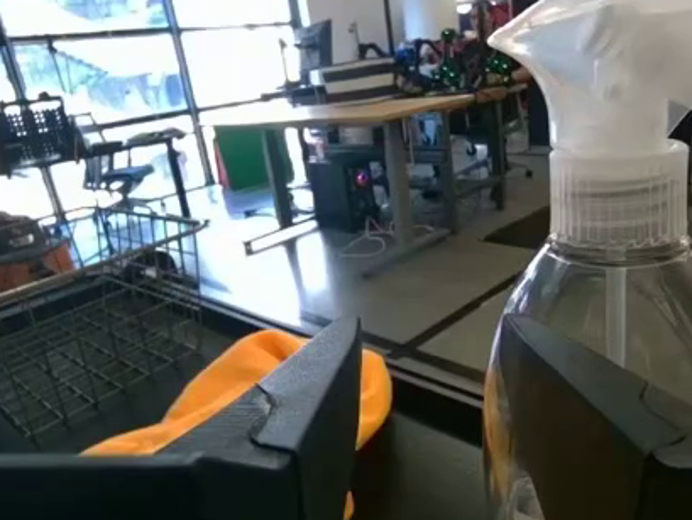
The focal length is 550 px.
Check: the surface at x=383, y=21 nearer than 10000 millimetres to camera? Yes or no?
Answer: yes
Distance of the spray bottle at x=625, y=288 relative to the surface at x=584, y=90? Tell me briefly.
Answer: 49 millimetres or so.
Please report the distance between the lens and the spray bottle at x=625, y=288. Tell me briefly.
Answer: It's 131 millimetres away.
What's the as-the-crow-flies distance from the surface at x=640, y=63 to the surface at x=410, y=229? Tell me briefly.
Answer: Close to 3195 millimetres.
